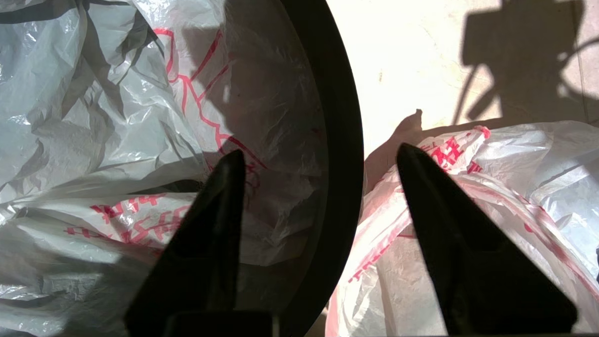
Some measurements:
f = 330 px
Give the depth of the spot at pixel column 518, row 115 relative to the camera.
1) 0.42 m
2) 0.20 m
1
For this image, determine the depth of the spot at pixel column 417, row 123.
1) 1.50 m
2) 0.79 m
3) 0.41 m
3
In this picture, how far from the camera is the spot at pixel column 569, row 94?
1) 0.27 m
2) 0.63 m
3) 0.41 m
3
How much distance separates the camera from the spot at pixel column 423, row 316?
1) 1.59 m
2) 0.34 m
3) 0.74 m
2
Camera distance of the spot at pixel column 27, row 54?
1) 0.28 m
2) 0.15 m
2
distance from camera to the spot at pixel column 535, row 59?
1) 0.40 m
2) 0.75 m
1
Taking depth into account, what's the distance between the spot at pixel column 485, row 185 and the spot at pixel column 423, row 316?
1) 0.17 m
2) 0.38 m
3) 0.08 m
1
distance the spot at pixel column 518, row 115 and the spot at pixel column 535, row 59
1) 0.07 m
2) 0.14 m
1
